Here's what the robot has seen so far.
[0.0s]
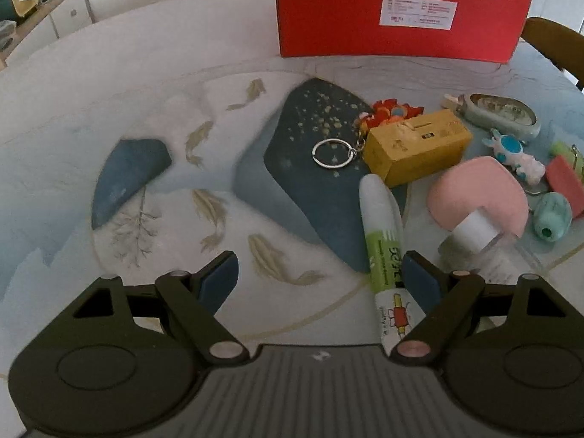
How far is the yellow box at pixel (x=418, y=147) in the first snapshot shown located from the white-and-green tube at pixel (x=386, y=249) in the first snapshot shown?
2.8 inches
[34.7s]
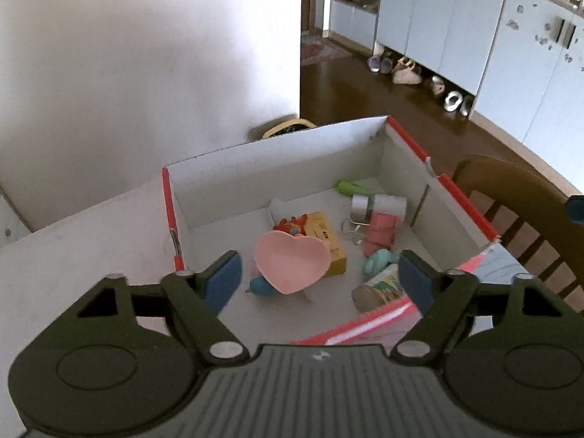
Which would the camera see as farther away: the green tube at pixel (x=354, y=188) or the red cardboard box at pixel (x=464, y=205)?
The green tube
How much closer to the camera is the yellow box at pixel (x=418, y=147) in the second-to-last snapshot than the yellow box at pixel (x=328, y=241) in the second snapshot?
6.0 inches
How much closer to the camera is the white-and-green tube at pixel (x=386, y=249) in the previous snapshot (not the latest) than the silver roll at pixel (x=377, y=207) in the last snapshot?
8.3 inches
